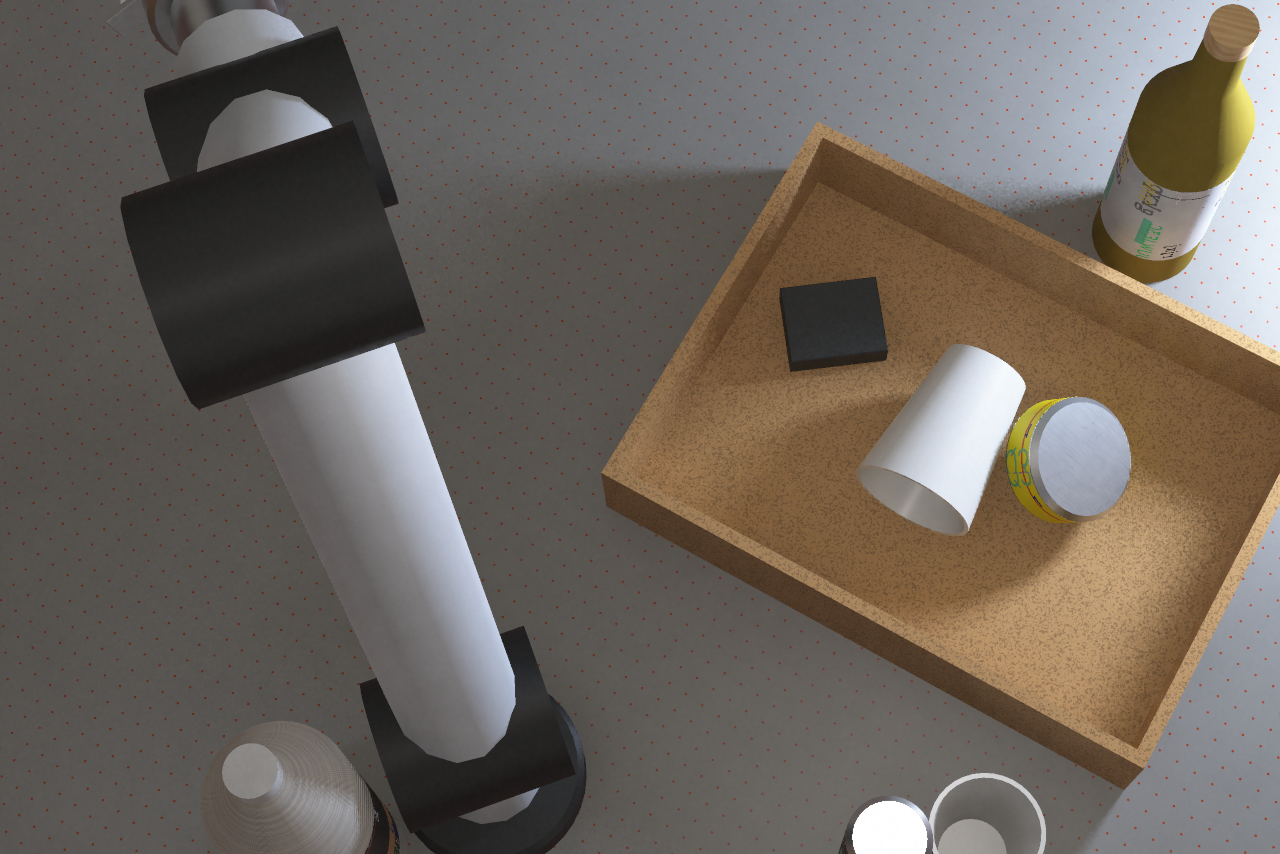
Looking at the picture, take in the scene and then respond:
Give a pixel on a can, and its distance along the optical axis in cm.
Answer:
(1068, 460), 151.0 cm

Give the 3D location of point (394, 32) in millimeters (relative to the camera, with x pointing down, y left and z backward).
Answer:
(-299, 186, -1704)

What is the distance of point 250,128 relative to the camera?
3.484ft

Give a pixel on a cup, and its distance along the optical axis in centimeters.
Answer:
(945, 441), 149.1 centimeters

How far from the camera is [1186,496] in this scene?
5.110 feet

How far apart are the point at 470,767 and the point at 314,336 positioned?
44.0cm

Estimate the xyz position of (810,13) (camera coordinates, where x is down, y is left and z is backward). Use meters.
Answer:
(-0.312, -0.129, -1.697)

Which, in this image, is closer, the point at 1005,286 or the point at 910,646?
the point at 910,646

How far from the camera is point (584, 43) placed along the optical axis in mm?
1695

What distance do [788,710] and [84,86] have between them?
0.71 meters

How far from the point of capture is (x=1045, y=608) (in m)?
1.53

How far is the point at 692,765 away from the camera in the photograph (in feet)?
4.95

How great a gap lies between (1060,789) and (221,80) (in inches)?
29.03

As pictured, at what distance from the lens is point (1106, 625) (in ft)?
5.02

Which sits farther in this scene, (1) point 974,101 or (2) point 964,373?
(1) point 974,101

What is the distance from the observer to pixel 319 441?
3.372 ft

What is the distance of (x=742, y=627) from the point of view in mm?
1540

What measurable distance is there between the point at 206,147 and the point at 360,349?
0.589 ft
